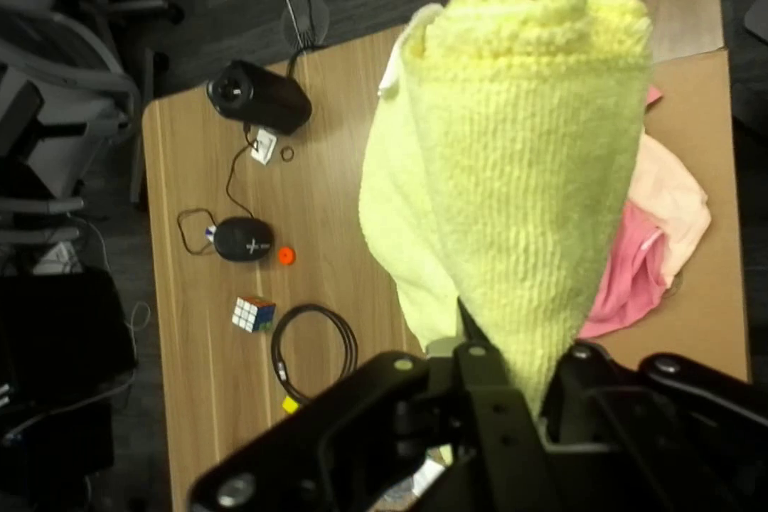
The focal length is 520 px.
Q: So how far away from us is the puzzle cube in this picture?
A: The depth is 108.3cm.
Q: What's the minimum gripper opening that fits around the puzzle cube?
A: Approximately 8.4cm.
Q: What's the depth to the yellow cloth?
A: 11.9cm or so.
